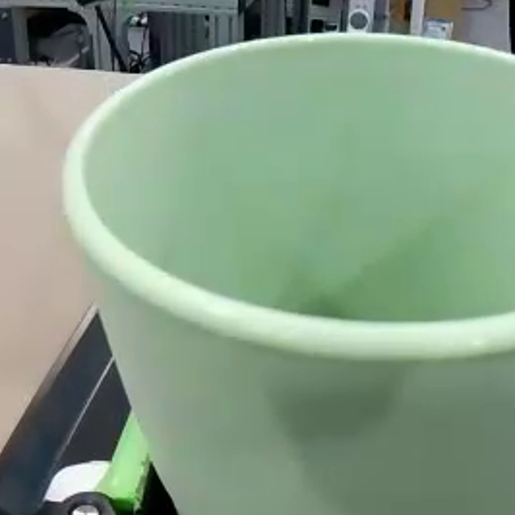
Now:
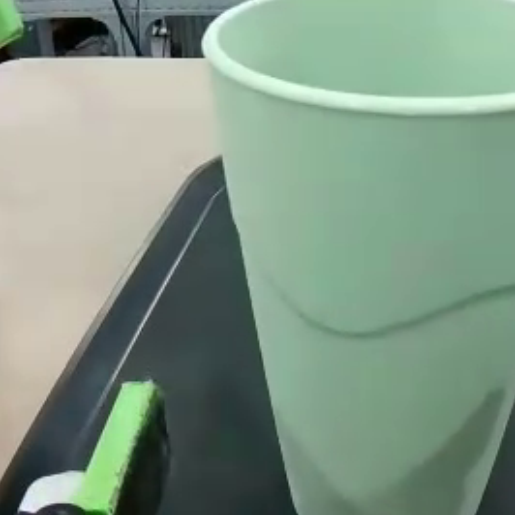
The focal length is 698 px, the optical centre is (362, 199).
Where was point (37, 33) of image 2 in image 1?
[12, 21]
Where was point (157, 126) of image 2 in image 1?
hidden
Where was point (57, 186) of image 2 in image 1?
out of view
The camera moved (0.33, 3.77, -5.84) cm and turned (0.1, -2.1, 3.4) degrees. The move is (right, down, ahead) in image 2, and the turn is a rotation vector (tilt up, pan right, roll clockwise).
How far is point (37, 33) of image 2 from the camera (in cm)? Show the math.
Match in image 1: (12, 21)
Lens distortion: too large to triangulate
Estimated depth ≈ 151.3 cm
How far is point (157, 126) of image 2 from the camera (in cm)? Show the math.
Match in image 1: hidden, so can't triangulate
Estimated depth ≈ 48.8 cm
